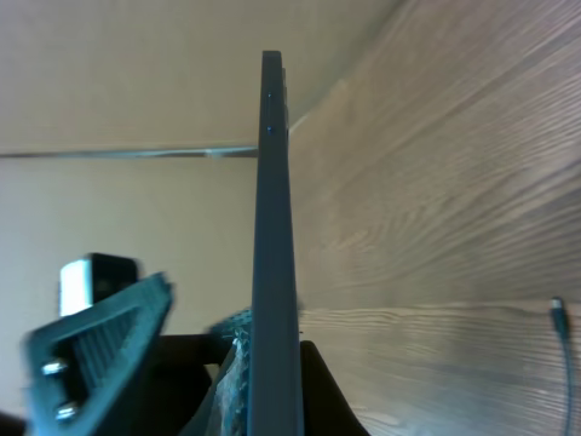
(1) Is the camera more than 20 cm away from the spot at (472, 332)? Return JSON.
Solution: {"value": true}
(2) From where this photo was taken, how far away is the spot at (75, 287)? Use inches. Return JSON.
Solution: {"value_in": 9.8}
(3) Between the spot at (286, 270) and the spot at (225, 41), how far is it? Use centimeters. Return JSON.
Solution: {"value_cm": 53.0}
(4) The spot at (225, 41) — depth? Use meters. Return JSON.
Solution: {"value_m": 0.537}
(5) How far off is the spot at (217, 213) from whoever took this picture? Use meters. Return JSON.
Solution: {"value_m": 1.052}
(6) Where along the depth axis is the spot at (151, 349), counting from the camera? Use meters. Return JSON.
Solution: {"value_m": 0.157}
